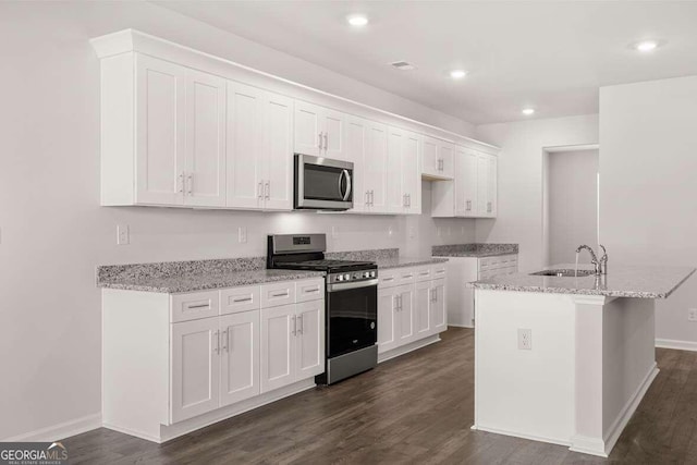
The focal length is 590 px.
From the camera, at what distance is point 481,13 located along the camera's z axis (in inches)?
160

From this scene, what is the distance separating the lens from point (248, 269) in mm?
4668

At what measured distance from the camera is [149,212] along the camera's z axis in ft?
12.8

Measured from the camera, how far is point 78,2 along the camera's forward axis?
11.6 feet

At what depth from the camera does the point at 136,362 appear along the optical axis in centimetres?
348

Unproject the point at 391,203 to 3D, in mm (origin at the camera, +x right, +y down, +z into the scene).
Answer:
(436, -298, 5984)

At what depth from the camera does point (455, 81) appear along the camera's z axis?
6.02 m

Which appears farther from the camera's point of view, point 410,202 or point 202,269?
point 410,202

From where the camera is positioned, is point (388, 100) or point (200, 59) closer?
point (200, 59)

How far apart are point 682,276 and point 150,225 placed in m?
3.70

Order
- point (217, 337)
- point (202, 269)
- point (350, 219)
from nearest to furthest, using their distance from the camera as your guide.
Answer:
point (217, 337)
point (202, 269)
point (350, 219)

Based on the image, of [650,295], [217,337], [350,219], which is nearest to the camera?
[650,295]

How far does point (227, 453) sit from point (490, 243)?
6142 millimetres

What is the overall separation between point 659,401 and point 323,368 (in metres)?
2.43

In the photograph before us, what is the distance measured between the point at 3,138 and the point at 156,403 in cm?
168

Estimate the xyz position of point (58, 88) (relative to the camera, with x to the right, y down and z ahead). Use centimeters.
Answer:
(-169, -84, 343)

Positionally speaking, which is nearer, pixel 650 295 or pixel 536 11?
pixel 650 295

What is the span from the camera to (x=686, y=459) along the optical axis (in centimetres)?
314

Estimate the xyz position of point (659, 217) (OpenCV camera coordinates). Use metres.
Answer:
(3.19, -0.16, 6.05)

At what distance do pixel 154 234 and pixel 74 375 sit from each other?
100 cm

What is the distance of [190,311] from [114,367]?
0.65 m

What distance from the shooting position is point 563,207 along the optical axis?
9258 millimetres

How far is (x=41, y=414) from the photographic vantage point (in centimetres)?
335
